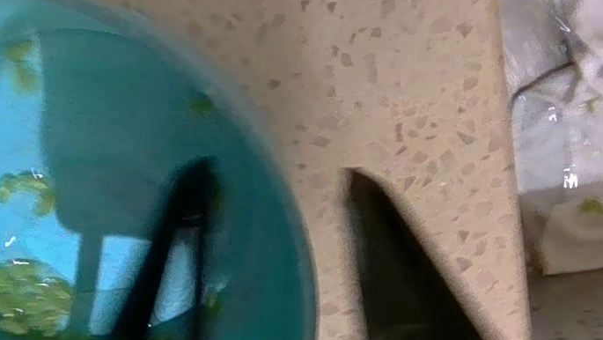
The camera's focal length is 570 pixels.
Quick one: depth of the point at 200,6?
0.145 m
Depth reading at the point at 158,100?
0.136 m
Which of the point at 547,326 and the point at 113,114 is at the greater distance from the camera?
the point at 547,326
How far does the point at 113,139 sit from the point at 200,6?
0.041 m
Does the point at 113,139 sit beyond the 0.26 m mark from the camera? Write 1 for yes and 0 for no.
0
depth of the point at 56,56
0.131 m
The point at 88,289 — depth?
0.150 m
